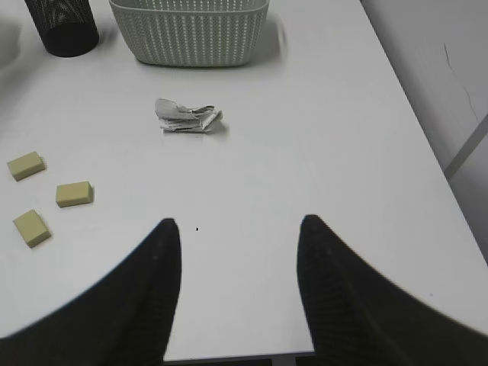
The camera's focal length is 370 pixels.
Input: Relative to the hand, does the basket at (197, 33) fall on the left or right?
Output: Confirmed: left.
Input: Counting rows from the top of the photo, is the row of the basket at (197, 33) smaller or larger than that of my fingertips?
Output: The row number is smaller for the basket at (197, 33).
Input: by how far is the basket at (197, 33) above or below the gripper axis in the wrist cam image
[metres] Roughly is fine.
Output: Nudge it 0.03 m up.
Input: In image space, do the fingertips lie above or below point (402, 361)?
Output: In the picture, the fingertips are above point (402, 361).
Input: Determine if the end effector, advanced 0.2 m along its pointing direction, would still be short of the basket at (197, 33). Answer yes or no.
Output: yes
